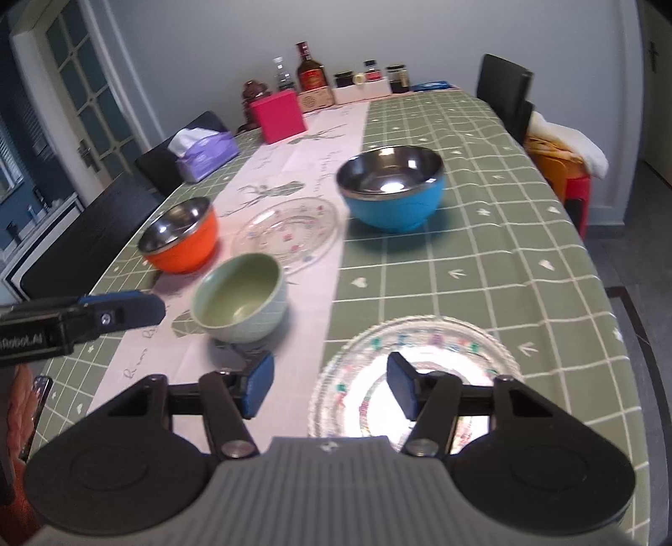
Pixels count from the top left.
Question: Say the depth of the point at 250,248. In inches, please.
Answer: 16.8 in

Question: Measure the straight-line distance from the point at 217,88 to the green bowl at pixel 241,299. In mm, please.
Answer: 1129 mm

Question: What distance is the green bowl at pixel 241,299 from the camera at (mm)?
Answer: 329 mm

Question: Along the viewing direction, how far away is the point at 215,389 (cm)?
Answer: 8.1 cm

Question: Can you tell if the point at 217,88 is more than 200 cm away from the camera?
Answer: Nope

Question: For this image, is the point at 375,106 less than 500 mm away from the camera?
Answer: Nope

